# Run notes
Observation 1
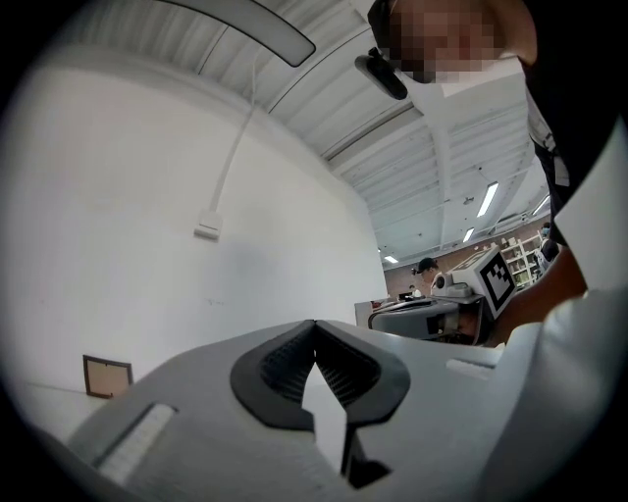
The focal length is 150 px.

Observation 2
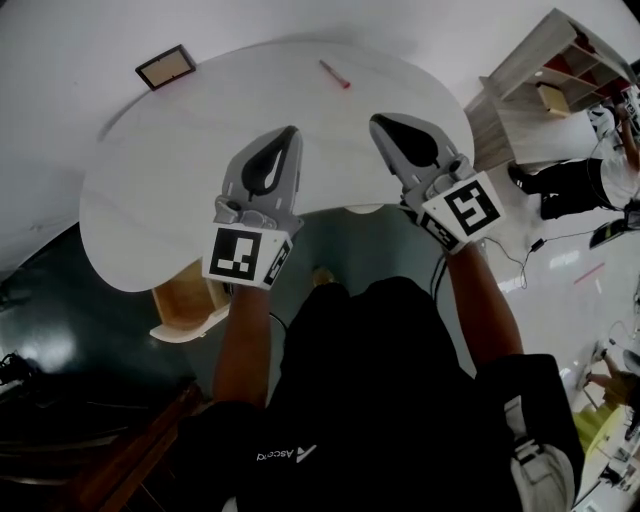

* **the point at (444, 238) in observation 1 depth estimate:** 13.2 feet
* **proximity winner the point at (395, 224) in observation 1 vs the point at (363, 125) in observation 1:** The point at (363, 125) in observation 1
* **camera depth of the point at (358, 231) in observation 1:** 5.6 feet
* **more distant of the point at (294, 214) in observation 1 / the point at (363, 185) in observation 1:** The point at (363, 185) in observation 1
